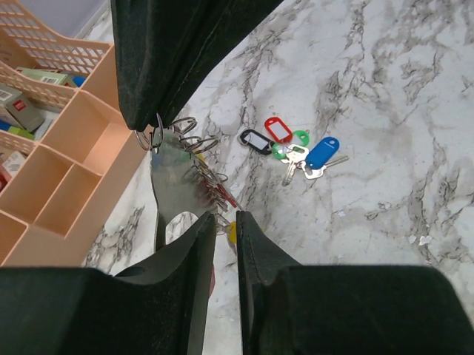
Query: As pictured, are the gripper fingers to the left or the right of the red tag located at 278,129?
Result: left
Query: Along the gripper's pointing axis, does a displacement of 10 centimetres bring the fingertips beyond the plane level with the red tag located at 278,129? True or false?
Result: False
Query: Straight-line distance from the fingertips of the gripper to the blue-headed key located at 326,148: greater than 10 centimetres? True or false?
Result: True
